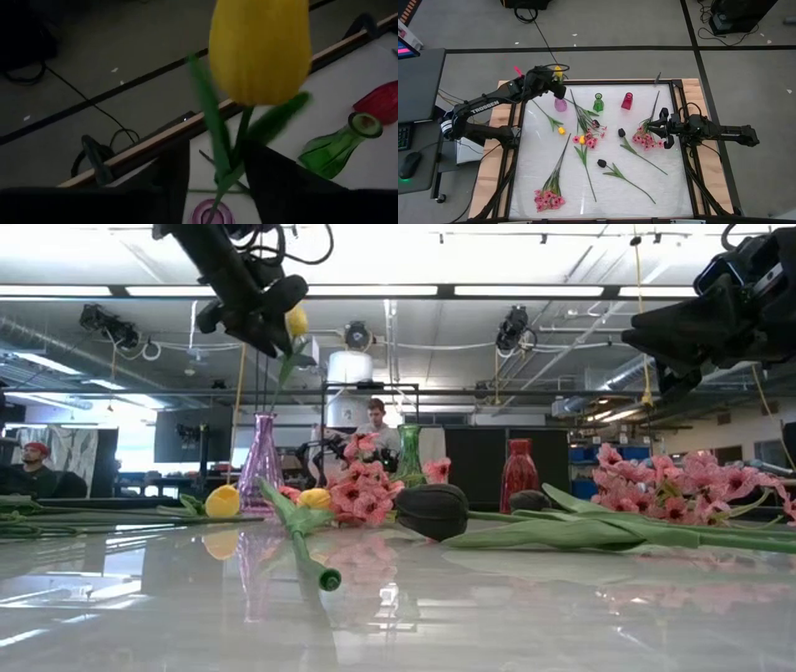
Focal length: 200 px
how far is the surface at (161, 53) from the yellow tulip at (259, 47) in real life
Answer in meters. about 1.88 m
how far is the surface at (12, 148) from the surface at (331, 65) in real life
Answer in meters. about 1.95 m
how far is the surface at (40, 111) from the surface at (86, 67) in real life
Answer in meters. about 0.52 m
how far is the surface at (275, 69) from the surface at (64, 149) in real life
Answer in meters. about 1.68 m
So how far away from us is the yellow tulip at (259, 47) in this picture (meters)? about 0.08 m
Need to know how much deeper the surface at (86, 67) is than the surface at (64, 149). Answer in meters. about 0.40 m
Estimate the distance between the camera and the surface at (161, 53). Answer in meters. about 1.84 m
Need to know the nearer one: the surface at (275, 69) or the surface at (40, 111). the surface at (275, 69)
